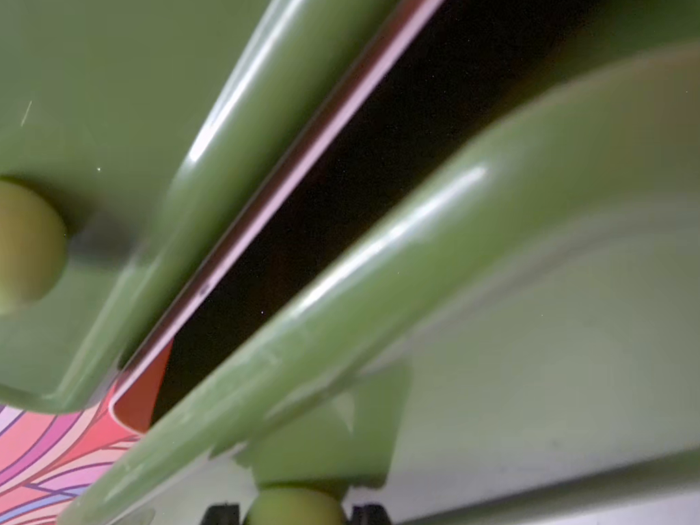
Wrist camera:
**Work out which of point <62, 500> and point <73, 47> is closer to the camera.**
point <73, 47>

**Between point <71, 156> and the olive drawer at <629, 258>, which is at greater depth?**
point <71, 156>

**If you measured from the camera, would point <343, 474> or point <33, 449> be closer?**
point <343, 474>

